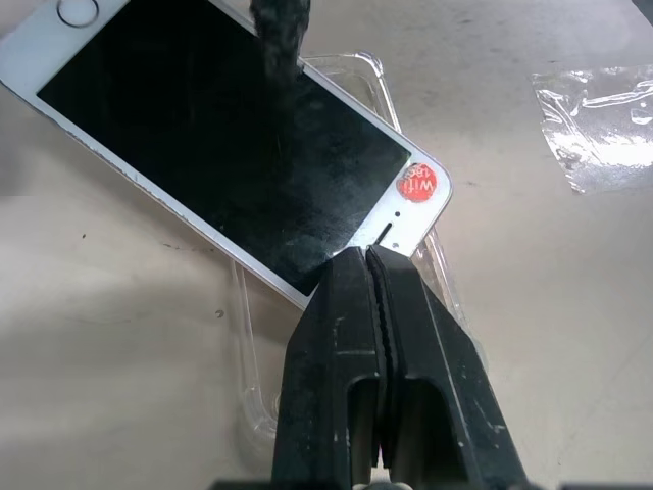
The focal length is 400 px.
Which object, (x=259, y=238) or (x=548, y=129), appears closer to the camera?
(x=259, y=238)

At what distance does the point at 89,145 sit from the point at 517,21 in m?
0.170

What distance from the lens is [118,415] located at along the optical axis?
0.314 ft

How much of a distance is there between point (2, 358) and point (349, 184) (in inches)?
3.90

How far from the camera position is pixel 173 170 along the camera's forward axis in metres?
0.104

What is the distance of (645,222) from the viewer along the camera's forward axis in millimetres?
127

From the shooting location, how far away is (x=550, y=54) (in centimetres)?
16.1

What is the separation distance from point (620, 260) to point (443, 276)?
5.5 centimetres

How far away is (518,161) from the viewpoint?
13.7 cm

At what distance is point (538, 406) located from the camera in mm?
101

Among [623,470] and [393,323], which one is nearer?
[393,323]

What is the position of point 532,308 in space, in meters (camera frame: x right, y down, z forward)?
(0.058, 0.018, 0.113)

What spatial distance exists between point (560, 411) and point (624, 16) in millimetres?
175

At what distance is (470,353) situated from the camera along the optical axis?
0.215ft

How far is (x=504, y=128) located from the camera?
143 mm

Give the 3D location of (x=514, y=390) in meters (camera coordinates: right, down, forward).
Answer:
(0.048, 0.037, 0.102)

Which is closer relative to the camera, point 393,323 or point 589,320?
point 393,323
